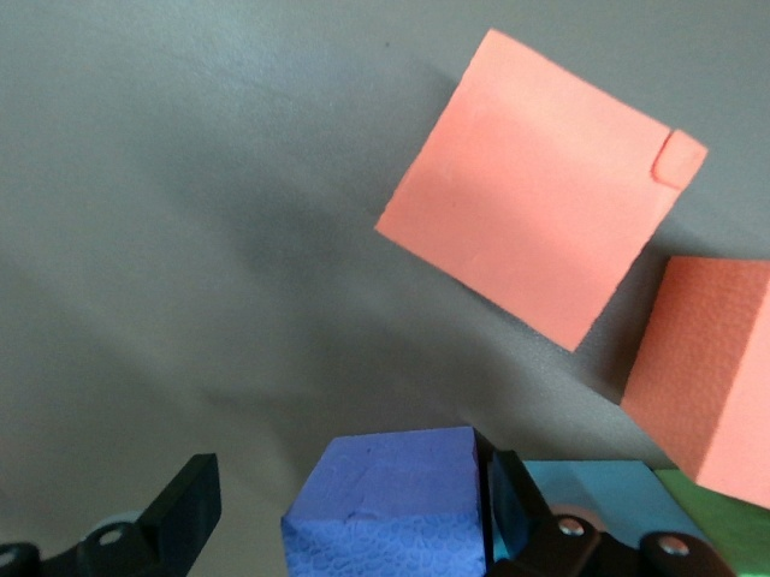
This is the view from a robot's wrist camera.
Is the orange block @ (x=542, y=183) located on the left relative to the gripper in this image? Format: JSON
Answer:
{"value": false}
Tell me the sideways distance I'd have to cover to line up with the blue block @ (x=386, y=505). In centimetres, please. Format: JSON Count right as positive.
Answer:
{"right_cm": 1.0}
